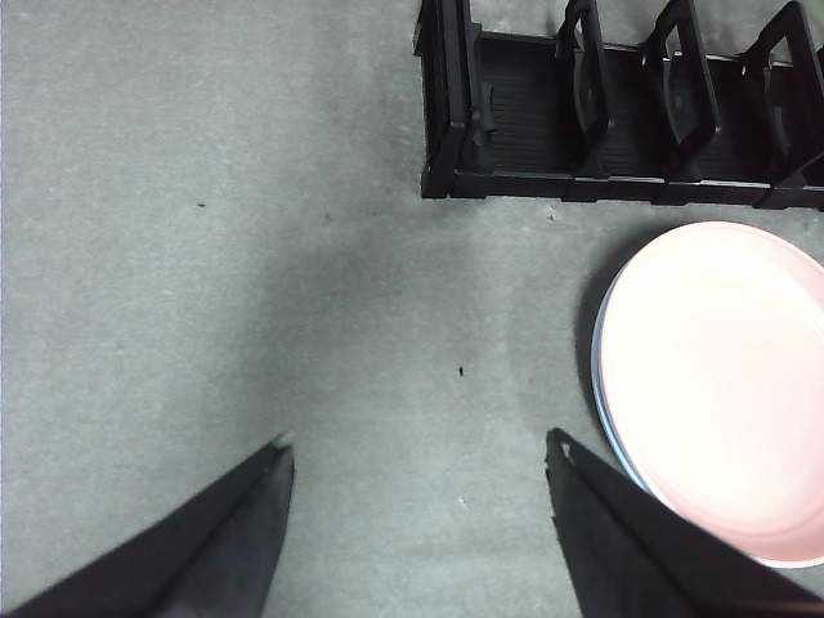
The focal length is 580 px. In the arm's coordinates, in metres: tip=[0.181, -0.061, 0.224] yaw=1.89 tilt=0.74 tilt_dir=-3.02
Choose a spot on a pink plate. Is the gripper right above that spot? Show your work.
Pink plate: pixel (720, 388)
Spot straight below the gripper: (356, 499)
Gap right in the picture ≈ 0.223 m
Gap up in the picture ≈ 0.067 m
Picture right, in the arm's axes = (cos(yaw), sin(yaw)) = (cos(1.89), sin(1.89)) = (-0.314, 0.949)
Picture up, in the arm's axes = (-sin(yaw), cos(yaw)) = (-0.949, -0.314)
Move = gap right × picture right + gap up × picture up = 0.223 × (-0.314, 0.949) + 0.067 × (-0.949, -0.314) = (-0.134, 0.191) m
New position = tip + move = (0.181, -0.061) + (-0.134, 0.191) = (0.047, 0.130) m
Length of the move = √((-0.134)² + 0.191²) = 0.233 m
Lined up (within 0.02 m)? 0.233 ≥ 0.02, so no
